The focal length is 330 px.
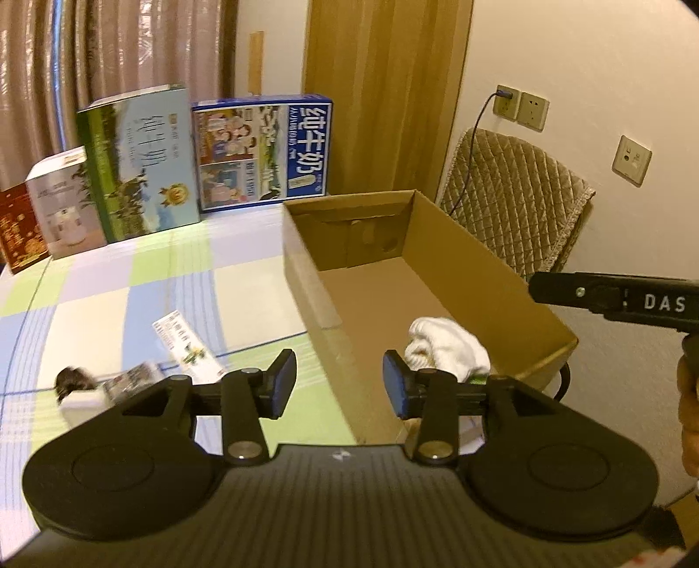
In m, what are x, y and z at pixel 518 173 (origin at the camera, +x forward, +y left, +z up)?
(0.702, -0.442, 0.258)

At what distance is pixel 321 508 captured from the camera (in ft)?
0.147

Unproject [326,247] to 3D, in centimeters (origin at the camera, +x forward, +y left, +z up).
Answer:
(48.9, 2.3, 4.4)

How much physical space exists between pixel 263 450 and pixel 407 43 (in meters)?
0.902

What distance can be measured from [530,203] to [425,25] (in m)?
0.541

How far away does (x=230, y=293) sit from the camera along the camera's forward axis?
46.1 centimetres

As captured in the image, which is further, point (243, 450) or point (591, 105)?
point (591, 105)

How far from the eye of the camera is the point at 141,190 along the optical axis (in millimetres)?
499

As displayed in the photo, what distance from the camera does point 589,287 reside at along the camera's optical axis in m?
0.139

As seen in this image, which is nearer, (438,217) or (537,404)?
(537,404)

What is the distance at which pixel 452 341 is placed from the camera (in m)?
0.283

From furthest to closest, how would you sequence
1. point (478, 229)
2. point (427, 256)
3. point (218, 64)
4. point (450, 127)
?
point (218, 64) > point (450, 127) > point (478, 229) > point (427, 256)

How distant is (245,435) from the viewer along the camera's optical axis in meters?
0.065

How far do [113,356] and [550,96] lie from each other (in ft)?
3.321

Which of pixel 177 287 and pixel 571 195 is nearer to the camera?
pixel 177 287

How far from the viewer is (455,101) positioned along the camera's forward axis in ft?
2.798

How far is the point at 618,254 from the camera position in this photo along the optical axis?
54.8 centimetres

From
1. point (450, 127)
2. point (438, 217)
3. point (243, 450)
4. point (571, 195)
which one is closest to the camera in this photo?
point (243, 450)

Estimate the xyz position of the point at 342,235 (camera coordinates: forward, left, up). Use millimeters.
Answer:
(487, -1, 62)

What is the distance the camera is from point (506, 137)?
716 millimetres

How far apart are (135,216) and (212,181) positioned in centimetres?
17.2

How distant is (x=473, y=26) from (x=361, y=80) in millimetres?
429

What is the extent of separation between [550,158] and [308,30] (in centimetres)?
62.3
